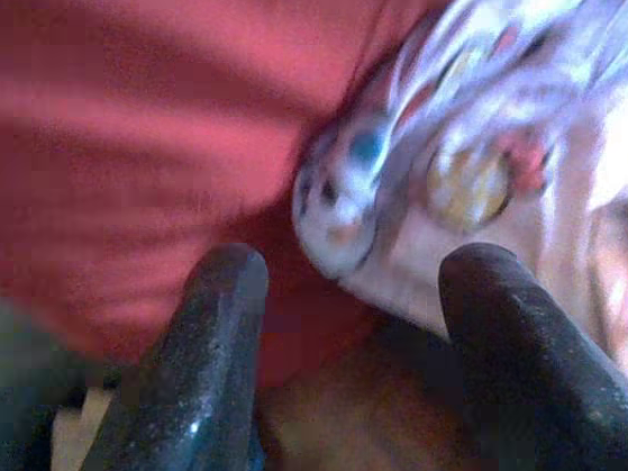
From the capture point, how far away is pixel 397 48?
1.077ft

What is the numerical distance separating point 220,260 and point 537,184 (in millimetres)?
279

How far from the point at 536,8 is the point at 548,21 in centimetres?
1.5

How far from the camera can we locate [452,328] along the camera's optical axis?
10.0 cm

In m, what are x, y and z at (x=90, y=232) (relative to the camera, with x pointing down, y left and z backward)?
(-0.002, 0.125, -0.251)

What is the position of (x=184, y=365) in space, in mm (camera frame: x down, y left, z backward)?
(18, 18, -62)

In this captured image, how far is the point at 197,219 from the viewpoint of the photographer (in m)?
0.297

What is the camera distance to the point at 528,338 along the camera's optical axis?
0.068 meters

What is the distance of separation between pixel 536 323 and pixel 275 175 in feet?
0.871

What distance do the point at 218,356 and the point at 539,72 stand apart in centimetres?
35.1

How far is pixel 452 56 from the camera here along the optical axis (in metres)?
0.326

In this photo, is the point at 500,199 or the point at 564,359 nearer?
the point at 564,359

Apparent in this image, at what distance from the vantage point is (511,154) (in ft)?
1.034

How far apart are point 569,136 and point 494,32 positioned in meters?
0.097

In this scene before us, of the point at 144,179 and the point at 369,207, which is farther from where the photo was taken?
the point at 369,207

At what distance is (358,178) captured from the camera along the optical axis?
0.330 meters

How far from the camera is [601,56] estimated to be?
33.0 centimetres

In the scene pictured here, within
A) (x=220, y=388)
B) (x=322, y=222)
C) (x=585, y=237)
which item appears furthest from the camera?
(x=322, y=222)

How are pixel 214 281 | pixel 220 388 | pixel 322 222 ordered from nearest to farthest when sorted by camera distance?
pixel 220 388 < pixel 214 281 < pixel 322 222

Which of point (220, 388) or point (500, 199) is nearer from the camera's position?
point (220, 388)

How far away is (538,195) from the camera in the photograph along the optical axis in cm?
30.7

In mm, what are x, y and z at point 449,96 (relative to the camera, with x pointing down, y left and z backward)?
(-103, -100, -332)

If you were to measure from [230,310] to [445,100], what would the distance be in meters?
0.302
